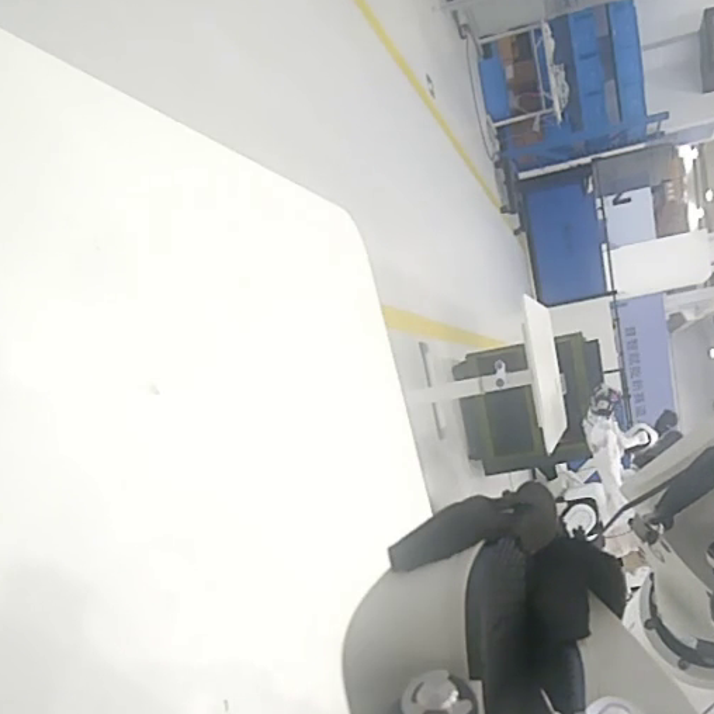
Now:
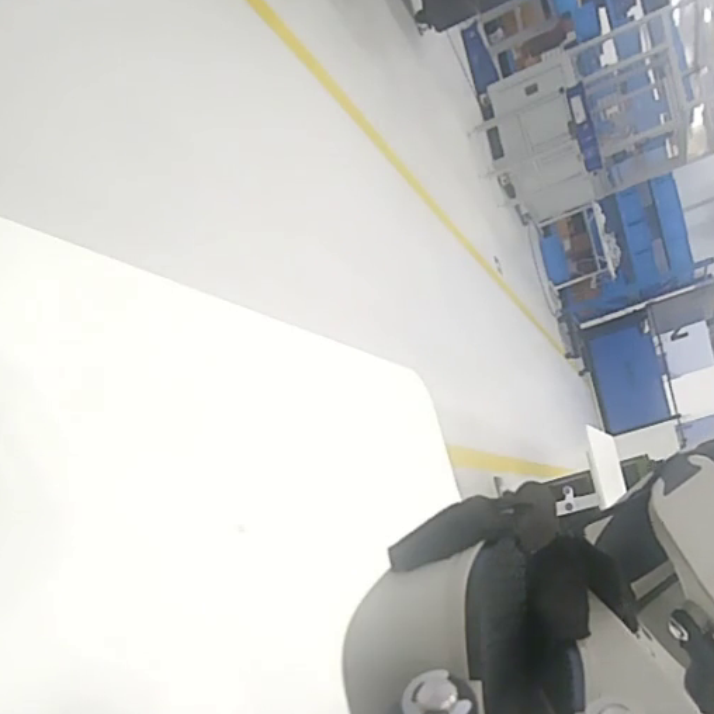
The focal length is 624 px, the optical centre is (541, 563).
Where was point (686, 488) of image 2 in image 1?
moved
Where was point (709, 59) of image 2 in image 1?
out of view
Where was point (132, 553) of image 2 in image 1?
[23, 415]
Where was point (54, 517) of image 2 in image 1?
out of view
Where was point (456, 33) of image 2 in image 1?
out of view
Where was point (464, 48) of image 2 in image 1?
out of view
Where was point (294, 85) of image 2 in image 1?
out of view
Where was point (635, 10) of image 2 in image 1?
out of view
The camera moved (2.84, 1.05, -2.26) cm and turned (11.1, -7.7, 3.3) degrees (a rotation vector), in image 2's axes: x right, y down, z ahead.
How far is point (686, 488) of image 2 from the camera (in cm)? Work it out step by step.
Match in image 1: it moved, so can't triangulate
Depth: about 18.1 cm
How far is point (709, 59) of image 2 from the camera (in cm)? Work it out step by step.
Match in image 1: out of view, so can't triangulate
Depth: about 520.3 cm
